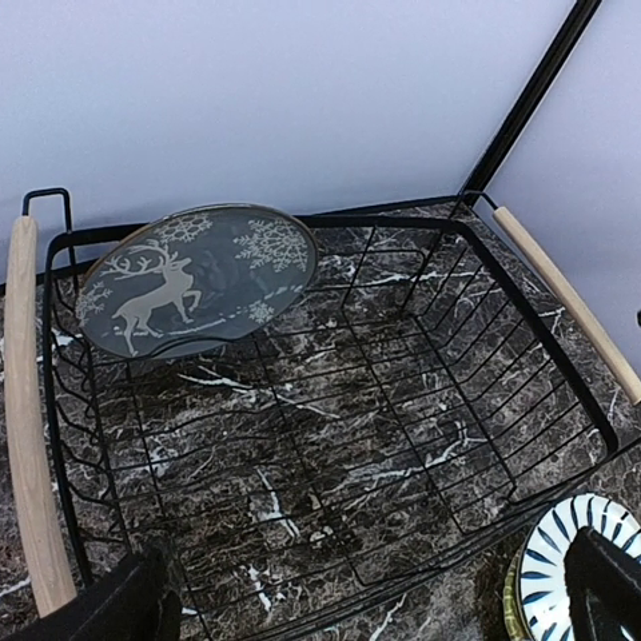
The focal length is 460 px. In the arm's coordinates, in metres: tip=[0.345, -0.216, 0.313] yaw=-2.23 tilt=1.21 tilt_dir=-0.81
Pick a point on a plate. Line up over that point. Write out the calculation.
Plate: pixel (202, 277)
Going straight down, the gripper lands at: (231, 633)
Offset right in the picture ~ -0.080 m
Offset up in the picture ~ 0.253 m
Picture right, in the arm's axes = (cos(yaw), sin(yaw)) = (cos(-2.23), sin(-2.23)) = (-0.612, -0.790)
Picture up, in the arm's axes = (-sin(yaw), cos(yaw)) = (0.790, -0.612)
Move = offset right * picture right + offset up * picture up = -0.080 * (-0.612, -0.790) + 0.253 * (0.790, -0.612) = (0.249, -0.092) m
New position = tip + move = (0.345, -0.216) + (0.249, -0.092) = (0.594, -0.308) m
Length of the move = sqrt(0.249**2 + (-0.092)**2) = 0.265 m
Already lined up (within 0.02 m)? 0.265 >= 0.02, so no
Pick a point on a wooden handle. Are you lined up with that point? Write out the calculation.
Wooden handle: pixel (613, 359)
Going straight down, the gripper lands at: (231, 633)
Offset right in the picture ~ 0.282 m
Offset up in the picture ~ 0.211 m
Picture right, in the arm's axes = (cos(yaw), sin(yaw)) = (cos(-2.23), sin(-2.23)) = (-0.612, -0.790)
Picture up, in the arm's axes = (-sin(yaw), cos(yaw)) = (0.790, -0.612)
Move = offset right * picture right + offset up * picture up = 0.282 * (-0.612, -0.790) + 0.211 * (0.790, -0.612) = (-0.006, -0.352) m
New position = tip + move = (0.345, -0.216) + (-0.006, -0.352) = (0.339, -0.568) m
Length of the move = sqrt((-0.006)**2 + (-0.352)**2) = 0.352 m
Lined up (within 0.02 m)? 0.352 >= 0.02, so no
